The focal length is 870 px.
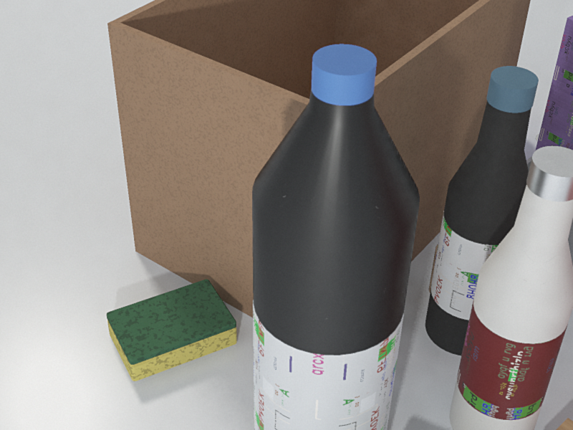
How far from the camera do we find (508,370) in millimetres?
550

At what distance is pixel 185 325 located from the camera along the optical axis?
66.3cm

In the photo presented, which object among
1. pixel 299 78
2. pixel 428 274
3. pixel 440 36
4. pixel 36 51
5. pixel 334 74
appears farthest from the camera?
pixel 36 51

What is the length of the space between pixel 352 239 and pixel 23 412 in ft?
1.087

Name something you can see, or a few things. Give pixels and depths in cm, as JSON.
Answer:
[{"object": "bottle", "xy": [520, 307], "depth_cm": 51.9}]

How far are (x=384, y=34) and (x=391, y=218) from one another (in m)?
0.461

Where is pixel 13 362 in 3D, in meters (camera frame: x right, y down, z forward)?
(-0.209, 0.113, 0.664)

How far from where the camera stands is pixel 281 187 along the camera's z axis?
1.406 ft

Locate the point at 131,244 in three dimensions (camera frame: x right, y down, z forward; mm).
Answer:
(-138, 26, 774)

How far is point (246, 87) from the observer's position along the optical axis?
1.876ft

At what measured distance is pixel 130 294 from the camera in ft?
2.373

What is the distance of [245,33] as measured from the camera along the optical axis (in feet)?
2.492

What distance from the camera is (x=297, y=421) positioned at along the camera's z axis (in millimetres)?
511

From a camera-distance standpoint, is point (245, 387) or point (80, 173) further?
point (80, 173)

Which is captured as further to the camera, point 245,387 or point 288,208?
point 245,387

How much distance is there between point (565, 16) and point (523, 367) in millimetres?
727

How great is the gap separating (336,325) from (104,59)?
672 mm

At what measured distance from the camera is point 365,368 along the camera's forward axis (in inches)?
19.02
